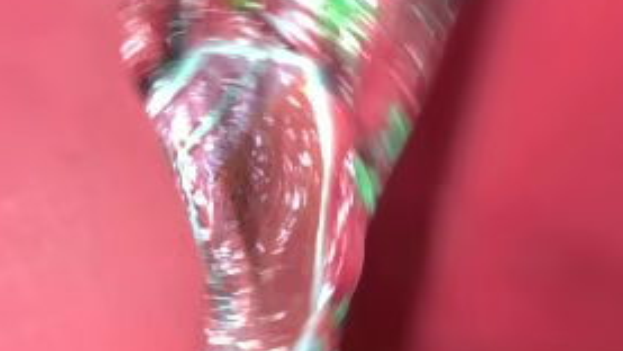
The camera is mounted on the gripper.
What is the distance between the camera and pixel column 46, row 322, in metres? 0.152 metres
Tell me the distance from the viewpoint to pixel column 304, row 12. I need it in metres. 0.101 metres
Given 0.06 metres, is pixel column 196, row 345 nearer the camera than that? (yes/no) no
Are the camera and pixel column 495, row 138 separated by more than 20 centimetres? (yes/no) no
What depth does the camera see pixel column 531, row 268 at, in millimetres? 124 millimetres
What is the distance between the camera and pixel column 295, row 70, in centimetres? 10.2 centimetres
